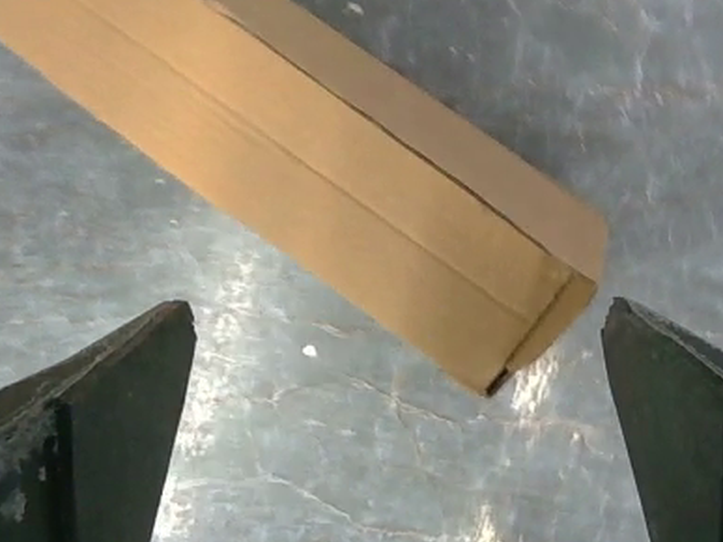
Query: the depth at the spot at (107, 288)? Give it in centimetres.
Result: Roughly 45.1 centimetres from the viewpoint.
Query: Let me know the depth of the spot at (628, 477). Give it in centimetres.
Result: 40.3 centimetres, roughly.
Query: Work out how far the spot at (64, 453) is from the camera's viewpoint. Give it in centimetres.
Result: Estimated at 9.8 centimetres.
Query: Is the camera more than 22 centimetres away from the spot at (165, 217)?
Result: yes
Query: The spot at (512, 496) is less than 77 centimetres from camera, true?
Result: yes
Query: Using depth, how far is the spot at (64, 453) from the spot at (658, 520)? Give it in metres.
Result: Around 0.092 metres, point to point.
